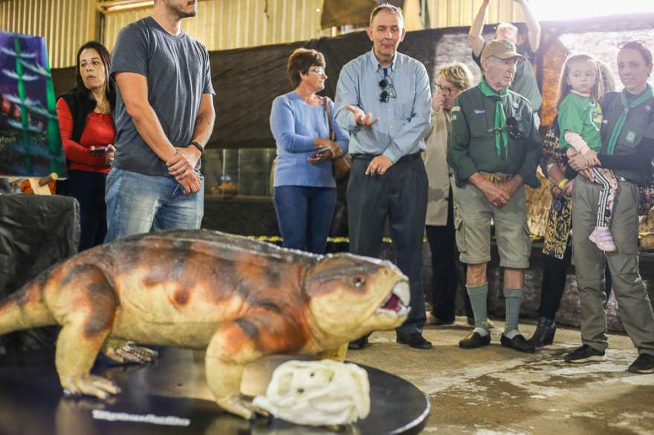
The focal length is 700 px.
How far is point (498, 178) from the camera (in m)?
3.96
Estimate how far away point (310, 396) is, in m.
1.27
